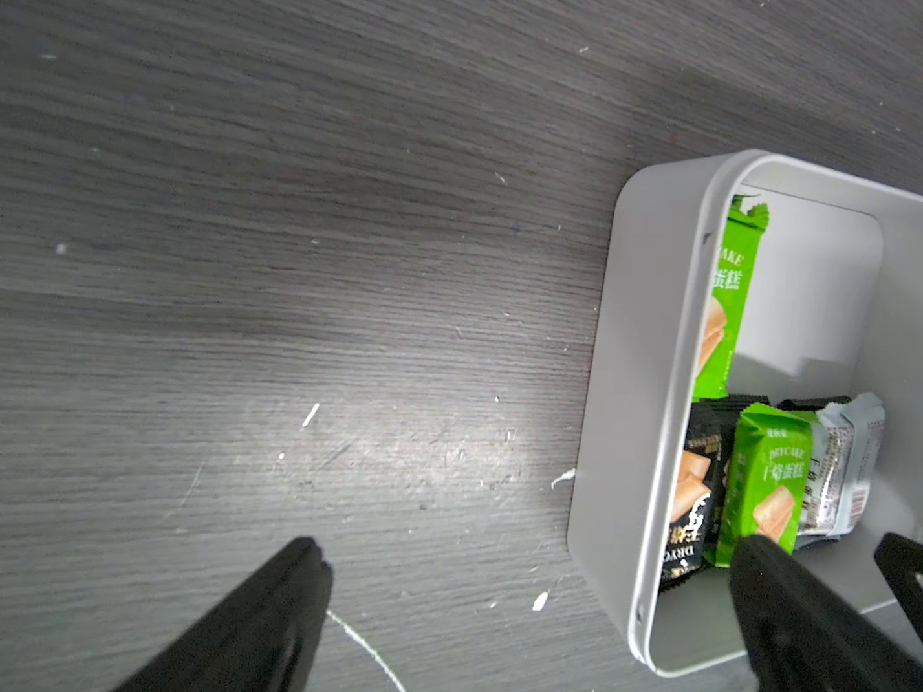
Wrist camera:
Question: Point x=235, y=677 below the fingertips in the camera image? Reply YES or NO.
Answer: YES

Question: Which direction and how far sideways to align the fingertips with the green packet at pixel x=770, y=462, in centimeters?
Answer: Right 11.9 cm

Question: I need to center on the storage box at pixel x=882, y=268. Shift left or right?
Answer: Right

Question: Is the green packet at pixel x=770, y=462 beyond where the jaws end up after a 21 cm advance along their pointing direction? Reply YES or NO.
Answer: NO

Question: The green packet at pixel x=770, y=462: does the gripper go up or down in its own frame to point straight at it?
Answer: Down

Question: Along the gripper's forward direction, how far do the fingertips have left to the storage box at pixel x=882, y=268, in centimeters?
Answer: Roughly 17.5 cm

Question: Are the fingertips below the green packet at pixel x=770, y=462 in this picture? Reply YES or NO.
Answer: YES

